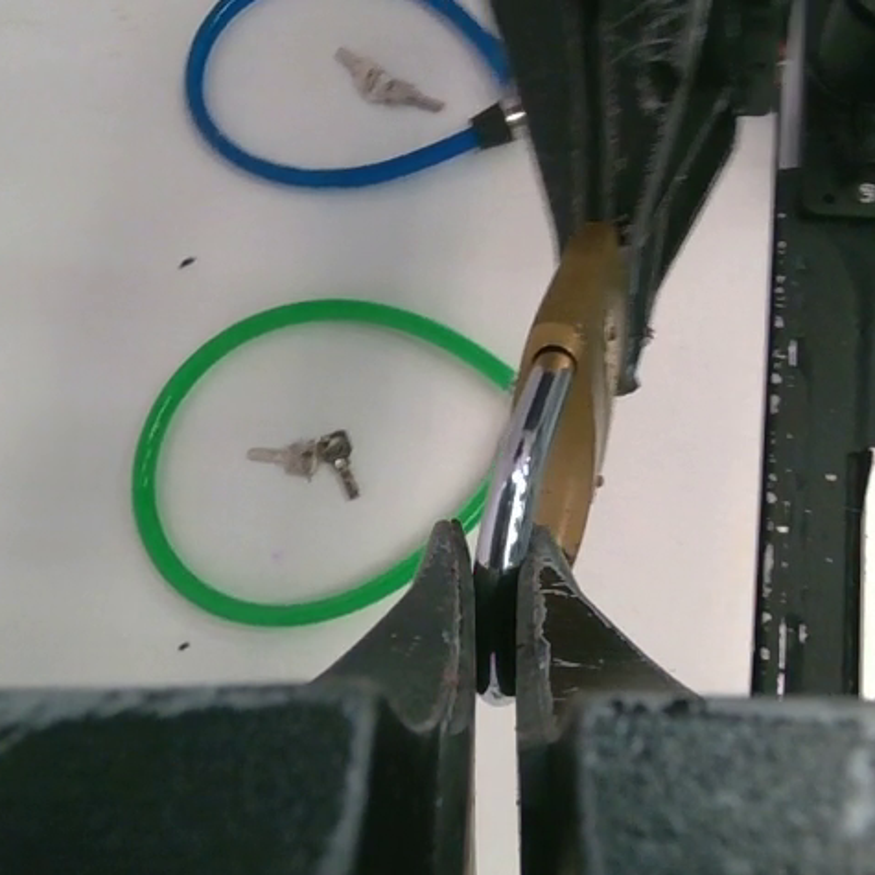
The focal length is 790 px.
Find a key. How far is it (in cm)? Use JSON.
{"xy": [336, 446], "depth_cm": 45.0}
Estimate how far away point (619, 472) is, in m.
0.432
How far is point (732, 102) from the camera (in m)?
0.202
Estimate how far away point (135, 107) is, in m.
0.528
